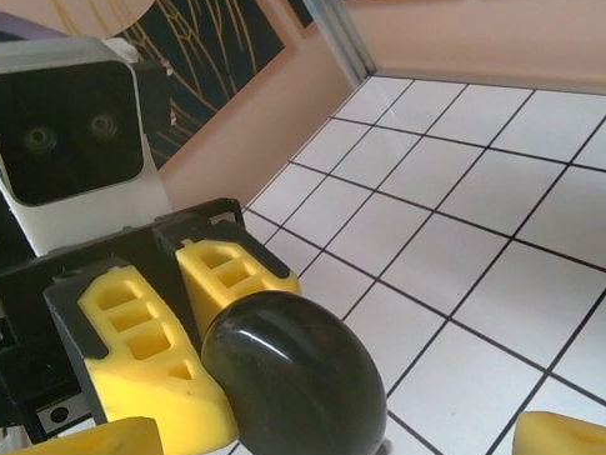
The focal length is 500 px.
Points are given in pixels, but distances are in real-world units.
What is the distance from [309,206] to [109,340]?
21.73 inches

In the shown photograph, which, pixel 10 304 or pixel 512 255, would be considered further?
pixel 512 255

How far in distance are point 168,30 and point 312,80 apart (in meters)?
0.25

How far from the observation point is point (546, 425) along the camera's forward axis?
78 mm

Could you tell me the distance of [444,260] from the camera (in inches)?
19.18

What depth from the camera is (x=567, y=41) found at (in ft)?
1.79

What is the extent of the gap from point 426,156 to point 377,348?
0.26 meters

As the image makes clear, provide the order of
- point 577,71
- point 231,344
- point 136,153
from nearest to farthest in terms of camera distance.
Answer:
point 231,344, point 136,153, point 577,71

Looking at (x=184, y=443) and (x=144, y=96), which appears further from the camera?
(x=144, y=96)

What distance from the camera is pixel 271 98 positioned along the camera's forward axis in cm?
81.0

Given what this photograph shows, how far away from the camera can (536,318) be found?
395 millimetres

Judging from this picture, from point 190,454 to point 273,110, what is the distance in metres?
0.74

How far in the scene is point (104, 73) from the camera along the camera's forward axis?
0.488 ft

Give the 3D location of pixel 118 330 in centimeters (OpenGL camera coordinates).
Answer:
(-5.0, -2.8, -13.4)

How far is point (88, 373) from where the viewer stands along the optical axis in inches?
4.78

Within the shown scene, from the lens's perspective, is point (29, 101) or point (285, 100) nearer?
point (29, 101)

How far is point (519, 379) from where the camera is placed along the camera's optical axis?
0.37m

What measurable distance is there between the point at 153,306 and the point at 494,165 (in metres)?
0.48

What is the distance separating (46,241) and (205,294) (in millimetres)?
66

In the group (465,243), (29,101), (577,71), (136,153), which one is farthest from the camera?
(577,71)

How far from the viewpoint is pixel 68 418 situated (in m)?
0.18

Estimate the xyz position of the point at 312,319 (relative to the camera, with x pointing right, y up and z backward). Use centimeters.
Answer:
(0.2, -2.0, -10.8)

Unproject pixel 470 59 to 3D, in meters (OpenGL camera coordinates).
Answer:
(0.230, 0.229, -0.678)
